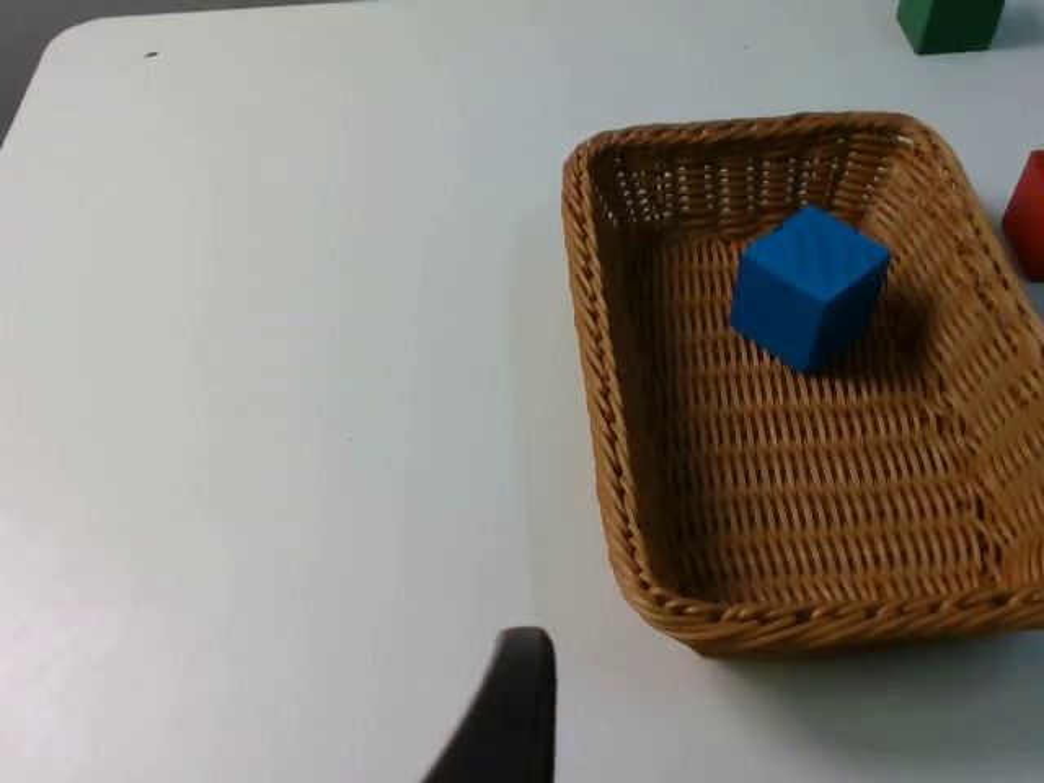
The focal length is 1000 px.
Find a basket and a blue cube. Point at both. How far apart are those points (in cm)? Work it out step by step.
Basket: at (853, 504), depth ≈ 45.3 cm
Blue cube: at (809, 281), depth ≈ 46.2 cm
Difference in the image plane ≈ 10.3 cm
Depth difference = 46.2 − 45.3 = 0.9 cm
Straight-line distance = √(difference in the image plane² + depth difference²) = √(10.3² + 0.9²) = 10.3 cm
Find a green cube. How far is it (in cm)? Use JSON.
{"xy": [937, 25], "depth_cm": 66.1}
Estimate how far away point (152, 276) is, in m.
0.579
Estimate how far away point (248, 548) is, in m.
0.462
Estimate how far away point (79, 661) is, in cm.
43.1
